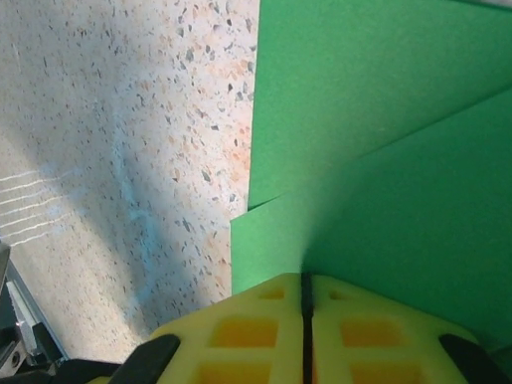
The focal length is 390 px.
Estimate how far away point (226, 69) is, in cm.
9.7
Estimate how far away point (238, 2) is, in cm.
8.8
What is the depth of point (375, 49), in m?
0.063
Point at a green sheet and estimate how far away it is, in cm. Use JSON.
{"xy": [478, 220], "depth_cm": 5.8}
